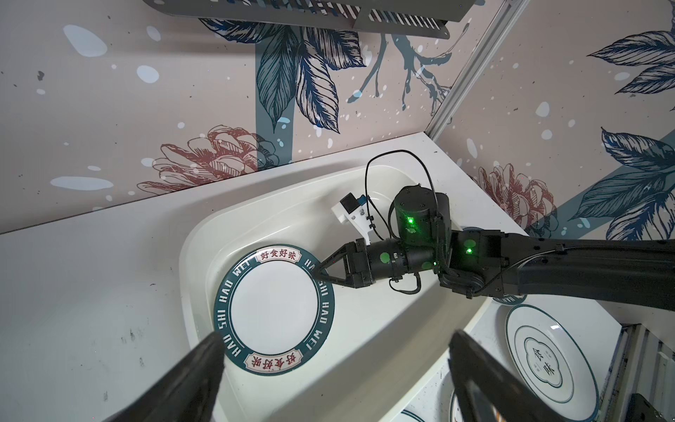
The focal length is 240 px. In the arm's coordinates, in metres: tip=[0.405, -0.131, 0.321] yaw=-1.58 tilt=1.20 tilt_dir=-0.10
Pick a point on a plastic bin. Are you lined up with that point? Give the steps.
Plastic bin: pixel (365, 365)
Where the gripper would land, going straight down: (278, 404)
Gap right in the picture: about 0.125 m
Gap up in the picture: about 0.045 m
Picture right, in the arm's axes = (cos(yaw), sin(yaw)) = (cos(-1.58), sin(-1.58)) = (-0.009, -1.000)
Picture up, in the arm's axes = (-sin(yaw), cos(yaw)) = (1.000, -0.009)
Move = gap right * picture right + gap up * picture up = 0.125 * (-0.009, -1.000) + 0.045 * (1.000, -0.009) = (0.044, -0.125) m
Goal = tip + move = (0.405, -0.131) + (0.044, -0.125) = (0.449, -0.256) m
Distance to move = sqrt(0.044^2 + (-0.125)^2) = 0.133 m
Lined up (within 0.02 m)? 0.133 >= 0.02, so no
